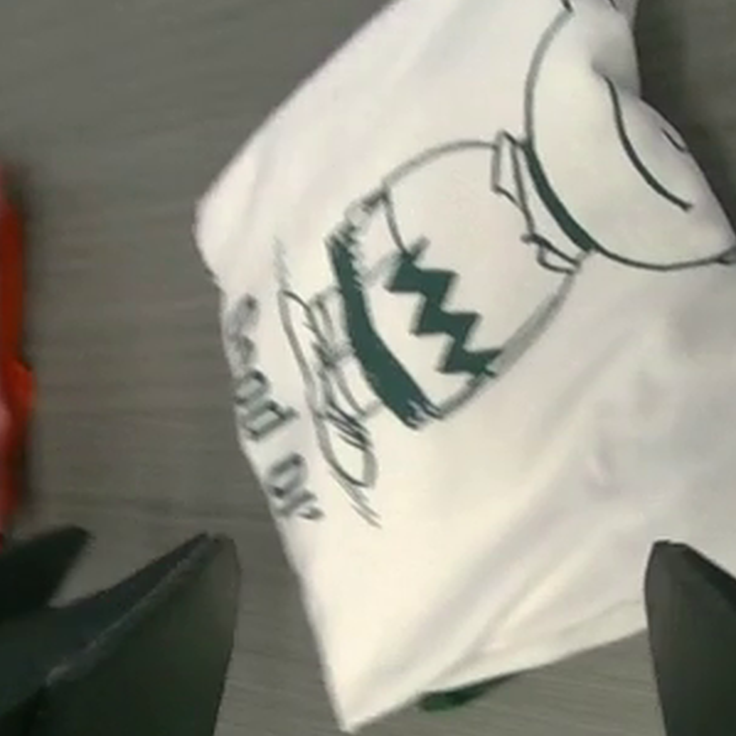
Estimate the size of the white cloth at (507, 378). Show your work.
Real size ≈ 23.2 cm
Edges: (381, 15), (600, 643)
Apparent size = √((600 - 381)² + (643 - 15)²) = 665 px
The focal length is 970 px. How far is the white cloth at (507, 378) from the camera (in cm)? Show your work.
Distance = focal length · real size / apparent size = 970 · 23.2 / 665 = 33.8 cm
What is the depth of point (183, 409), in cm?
46.8
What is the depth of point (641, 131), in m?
0.289
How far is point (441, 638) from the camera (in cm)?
35.5
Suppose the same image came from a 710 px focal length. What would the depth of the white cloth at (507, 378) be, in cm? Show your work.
Distance = focal length · real size / apparent size = 710 · 23.2 / 665 = 24.8 cm
